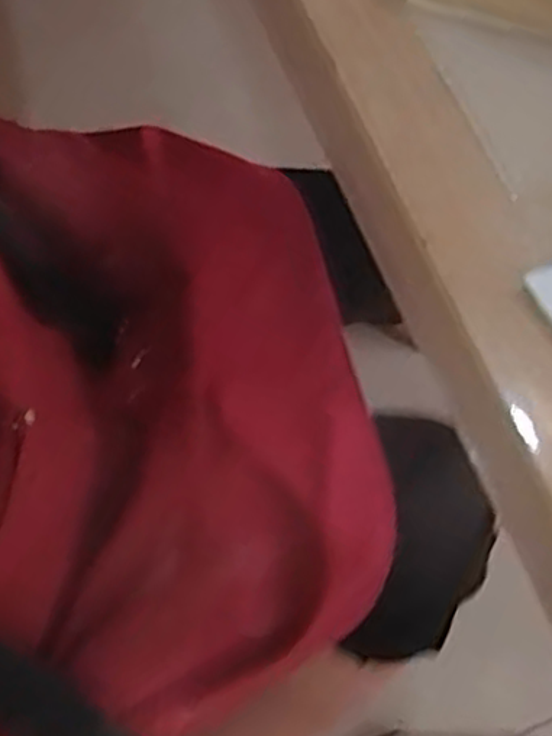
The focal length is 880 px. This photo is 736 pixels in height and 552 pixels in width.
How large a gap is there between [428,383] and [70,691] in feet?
0.945

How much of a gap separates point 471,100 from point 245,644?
281mm

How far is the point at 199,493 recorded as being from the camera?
421 mm

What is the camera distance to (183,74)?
4.059 feet

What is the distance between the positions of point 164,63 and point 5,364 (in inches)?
38.84

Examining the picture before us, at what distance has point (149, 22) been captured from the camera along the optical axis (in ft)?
3.986

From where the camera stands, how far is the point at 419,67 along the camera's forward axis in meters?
0.276

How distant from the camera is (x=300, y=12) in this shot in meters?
0.287

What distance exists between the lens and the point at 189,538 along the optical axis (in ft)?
1.361

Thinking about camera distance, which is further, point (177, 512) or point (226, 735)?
point (226, 735)

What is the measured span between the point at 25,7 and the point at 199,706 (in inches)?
42.64

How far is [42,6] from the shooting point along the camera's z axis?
1215 mm

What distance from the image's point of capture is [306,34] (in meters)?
0.287

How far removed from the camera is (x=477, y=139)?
0.269 metres

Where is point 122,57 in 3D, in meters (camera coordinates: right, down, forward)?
(-0.224, -0.453, 1.237)

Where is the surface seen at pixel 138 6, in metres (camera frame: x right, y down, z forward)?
(-0.197, -0.518, 1.208)

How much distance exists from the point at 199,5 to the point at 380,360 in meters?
0.818

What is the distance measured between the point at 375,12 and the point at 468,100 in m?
0.043

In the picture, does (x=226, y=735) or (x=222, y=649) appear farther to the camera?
(x=226, y=735)

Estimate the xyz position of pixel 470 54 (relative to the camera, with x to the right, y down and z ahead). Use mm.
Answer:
(64, -104, 281)
